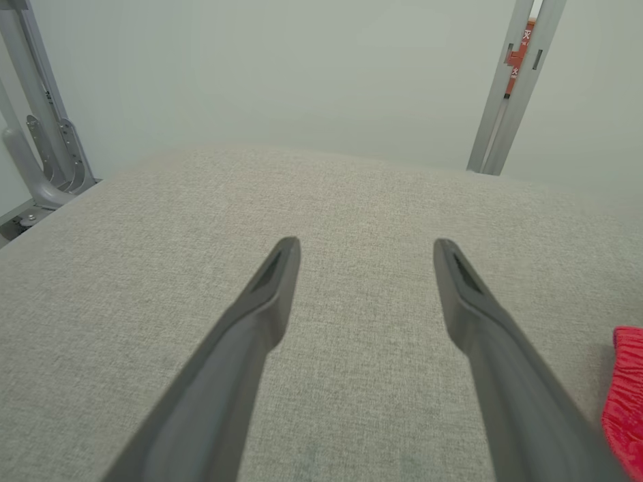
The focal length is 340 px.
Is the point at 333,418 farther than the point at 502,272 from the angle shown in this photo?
No

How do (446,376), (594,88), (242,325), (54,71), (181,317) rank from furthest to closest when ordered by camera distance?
1. (54,71)
2. (594,88)
3. (181,317)
4. (446,376)
5. (242,325)

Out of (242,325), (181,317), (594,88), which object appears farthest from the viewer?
(594,88)

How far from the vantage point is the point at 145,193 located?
35.4 cm

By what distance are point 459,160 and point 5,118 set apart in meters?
1.00

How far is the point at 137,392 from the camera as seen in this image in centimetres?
19.2

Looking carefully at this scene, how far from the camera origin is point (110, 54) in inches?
29.33

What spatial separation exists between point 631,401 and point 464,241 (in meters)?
0.16

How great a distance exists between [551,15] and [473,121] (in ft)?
0.72

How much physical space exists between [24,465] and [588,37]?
2.808ft

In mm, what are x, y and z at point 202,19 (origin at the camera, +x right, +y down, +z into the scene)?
(-237, -441, 663)

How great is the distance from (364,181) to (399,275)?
0.518ft

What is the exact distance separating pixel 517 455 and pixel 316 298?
0.19 meters

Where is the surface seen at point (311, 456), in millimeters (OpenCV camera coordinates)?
(-5, 106, 166)

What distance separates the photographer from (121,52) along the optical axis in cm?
73.8

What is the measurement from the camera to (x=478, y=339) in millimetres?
73

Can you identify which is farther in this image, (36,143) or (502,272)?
(36,143)

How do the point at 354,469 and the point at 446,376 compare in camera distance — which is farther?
the point at 446,376

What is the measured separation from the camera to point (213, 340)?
0.238 ft

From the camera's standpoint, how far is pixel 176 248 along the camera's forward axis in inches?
11.03

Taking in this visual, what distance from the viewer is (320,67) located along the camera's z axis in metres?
0.67

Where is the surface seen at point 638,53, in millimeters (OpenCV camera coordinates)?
(571, -340, 514)

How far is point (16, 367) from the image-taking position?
204mm
